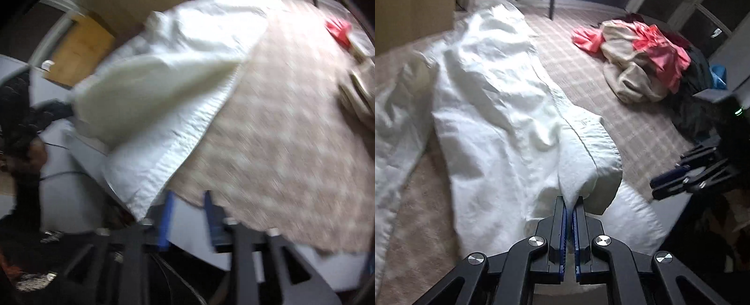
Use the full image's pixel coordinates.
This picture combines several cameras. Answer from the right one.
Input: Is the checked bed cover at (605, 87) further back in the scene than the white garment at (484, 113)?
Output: Yes.
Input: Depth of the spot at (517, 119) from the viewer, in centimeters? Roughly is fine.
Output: Approximately 26 centimeters.
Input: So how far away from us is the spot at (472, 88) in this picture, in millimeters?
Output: Approximately 246 millimeters.
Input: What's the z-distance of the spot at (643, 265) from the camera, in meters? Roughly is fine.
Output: Approximately 0.06 meters.
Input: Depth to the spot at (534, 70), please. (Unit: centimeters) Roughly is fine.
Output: Approximately 34 centimeters.
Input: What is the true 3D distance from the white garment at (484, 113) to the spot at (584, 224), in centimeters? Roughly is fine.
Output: Approximately 21 centimeters.
